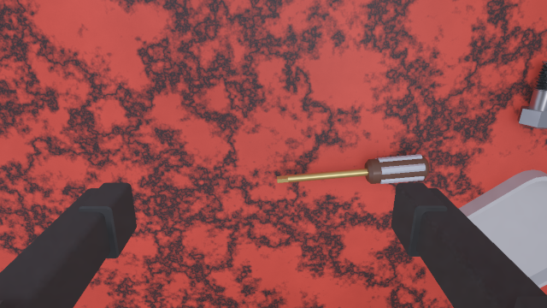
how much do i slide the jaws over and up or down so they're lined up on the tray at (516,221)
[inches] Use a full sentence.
Pointing the fingers straight at the tray calls for a shift of 9.7 inches to the right and 5.0 inches down.
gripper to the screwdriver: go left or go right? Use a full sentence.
To line up with the screwdriver, the gripper must shift right.
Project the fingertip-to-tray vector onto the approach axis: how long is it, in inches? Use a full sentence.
Measured along the approach axis, the fingertips are short of the tray by 7.9 inches.
